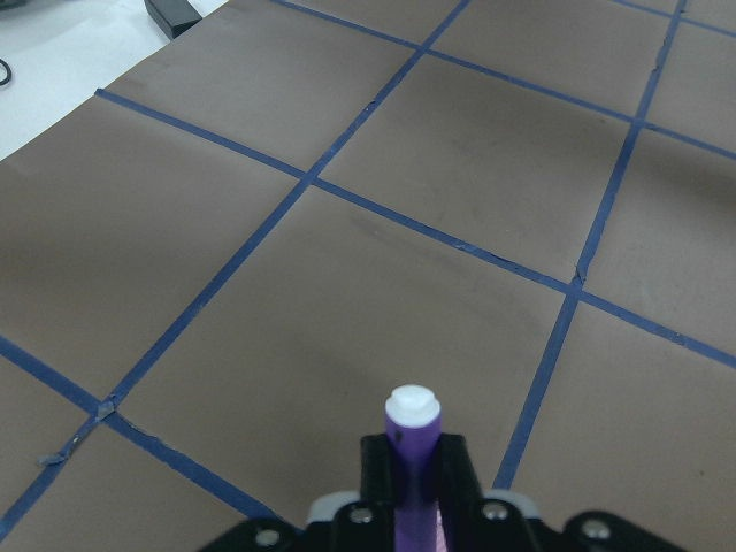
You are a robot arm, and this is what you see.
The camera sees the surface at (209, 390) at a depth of 34.8 cm.
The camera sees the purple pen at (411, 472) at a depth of 13.4 cm.
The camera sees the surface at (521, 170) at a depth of 48.5 cm.
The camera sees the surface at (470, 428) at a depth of 34.3 cm.
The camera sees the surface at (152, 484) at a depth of 31.2 cm.
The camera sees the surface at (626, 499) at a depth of 32.2 cm.
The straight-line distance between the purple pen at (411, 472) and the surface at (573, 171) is 42.2 cm.
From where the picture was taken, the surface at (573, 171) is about 48.9 cm away.
